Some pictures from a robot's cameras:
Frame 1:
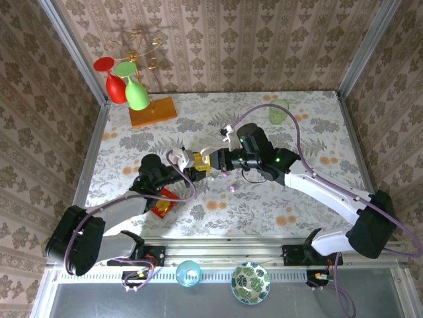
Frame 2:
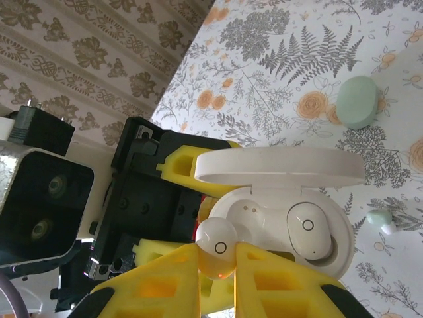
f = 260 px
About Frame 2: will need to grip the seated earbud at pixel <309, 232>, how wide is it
1.5 cm.
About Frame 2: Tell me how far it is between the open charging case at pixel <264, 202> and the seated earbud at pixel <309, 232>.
2.0 cm.
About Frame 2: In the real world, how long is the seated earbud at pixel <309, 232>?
2.1 cm.
